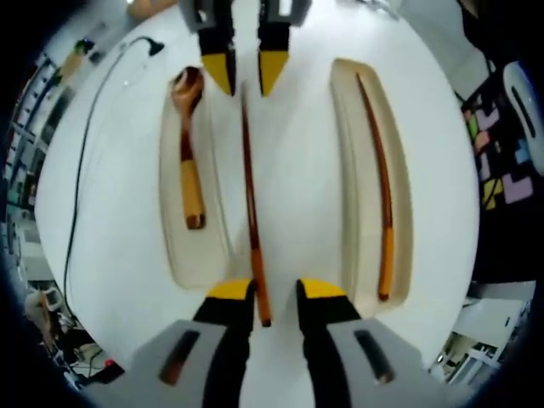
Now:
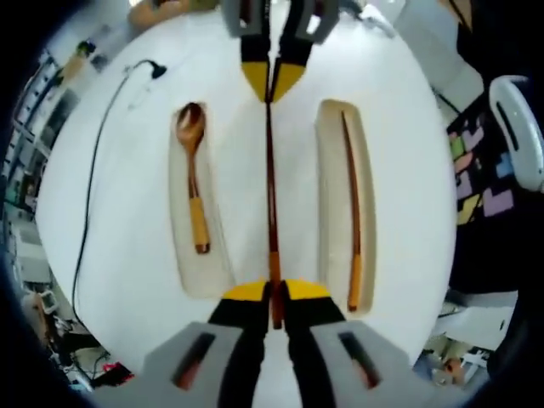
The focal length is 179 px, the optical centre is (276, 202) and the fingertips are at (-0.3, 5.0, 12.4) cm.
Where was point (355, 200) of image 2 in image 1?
[383, 167]
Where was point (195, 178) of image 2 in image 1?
[190, 140]
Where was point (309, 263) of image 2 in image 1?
[331, 250]
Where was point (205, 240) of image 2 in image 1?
[198, 211]
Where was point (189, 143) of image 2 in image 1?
[185, 103]
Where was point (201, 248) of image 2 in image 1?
[193, 222]
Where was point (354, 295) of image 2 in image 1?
[386, 281]
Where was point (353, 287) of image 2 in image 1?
[384, 272]
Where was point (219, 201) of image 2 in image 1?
[219, 173]
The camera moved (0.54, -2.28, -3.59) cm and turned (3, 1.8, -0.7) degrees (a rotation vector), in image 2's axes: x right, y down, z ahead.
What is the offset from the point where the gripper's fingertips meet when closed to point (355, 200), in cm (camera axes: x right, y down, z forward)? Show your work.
Same point in image 1: (383, 167)
Lens distortion: too large to triangulate
Depth ≈ 16.9 cm
Right of the camera ≈ 8.0 cm
Down from the camera ≈ -0.2 cm
From the fingertips = (right, down, depth) − fingertips = (8.0, -0.2, 16.9) − (-0.3, 5.0, 12.4) = (8.3, -5.2, 4.5) cm
Would the fingertips close on that exact spot? no
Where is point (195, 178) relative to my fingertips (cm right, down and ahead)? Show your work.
Same point in image 1: (190, 140)
Lens distortion: too large to triangulate
Depth ≈ 17.8 cm
Right of the camera ≈ -8.8 cm
Down from the camera ≈ -2.6 cm
From the fingertips = (right, down, depth) − fingertips = (-8.8, -2.6, 17.8) − (-0.3, 5.0, 12.4) = (-8.5, -7.6, 5.4) cm
Would the fingertips close on that exact spot? no
